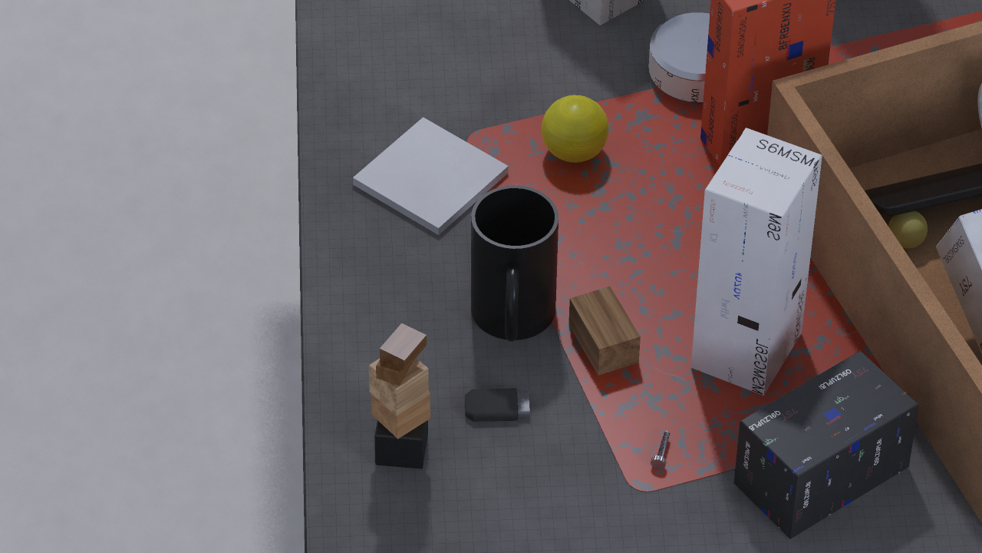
What distance is the ball at pixel <575, 128> from the camera at (meters)? Round it.
Answer: about 2.7 m
the camera and the plug at pixel <496, 405> less than 6 m apart?
Answer: yes
Work out how far the mug at pixel <514, 262> is from the camera's viewpoint. (in meters) Round it.
Answer: about 2.6 m
Tell me how far into the scene the tile at pixel <430, 175> sits, measured from the camera. (in meters) Round it.
Answer: about 2.7 m
